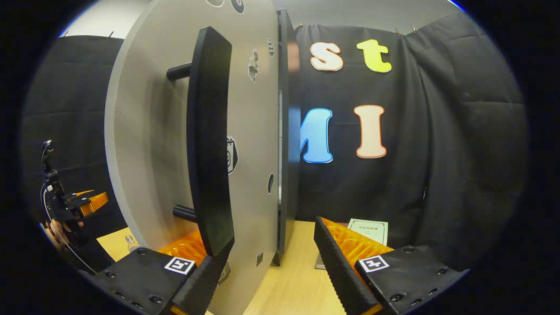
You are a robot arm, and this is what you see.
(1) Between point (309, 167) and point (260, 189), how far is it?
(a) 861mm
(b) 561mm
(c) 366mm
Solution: b
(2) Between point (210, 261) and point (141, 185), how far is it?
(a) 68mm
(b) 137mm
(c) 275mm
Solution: a
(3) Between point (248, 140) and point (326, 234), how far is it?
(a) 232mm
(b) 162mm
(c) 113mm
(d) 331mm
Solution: b
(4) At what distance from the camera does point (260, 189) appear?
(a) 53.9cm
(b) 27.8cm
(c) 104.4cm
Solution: b
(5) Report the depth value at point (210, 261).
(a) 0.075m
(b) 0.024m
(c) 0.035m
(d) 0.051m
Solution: a
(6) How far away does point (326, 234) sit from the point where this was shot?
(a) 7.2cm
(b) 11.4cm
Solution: b
